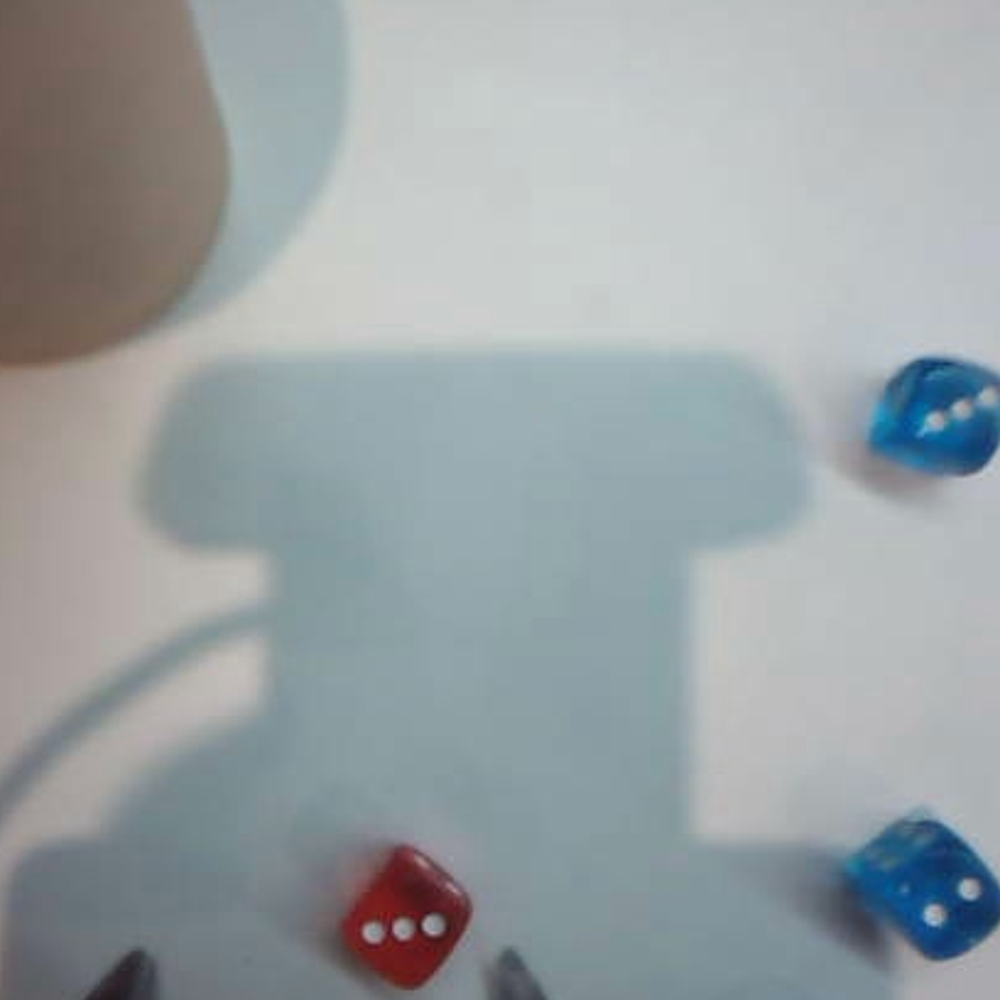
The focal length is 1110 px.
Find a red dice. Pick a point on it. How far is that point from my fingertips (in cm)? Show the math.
Where the fingertips would meet: pixel (324, 950), depth ≈ 9.6 cm
Red dice: pixel (405, 922), depth ≈ 13.3 cm
Ahead = object depth − fingertip depth = 13.3 − 9.6 = 3.7 cm
Right of the fingertips ≈ 0.6 cm
Down from the fingertips ≈ 1.1 cm
Straight-line distance = √(ahead² + right² + down²) = √(3.7² + 0.6² + 1.1²) = 3.9 cm
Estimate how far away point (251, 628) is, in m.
0.146
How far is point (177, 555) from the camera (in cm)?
14.8
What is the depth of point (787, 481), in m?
0.147
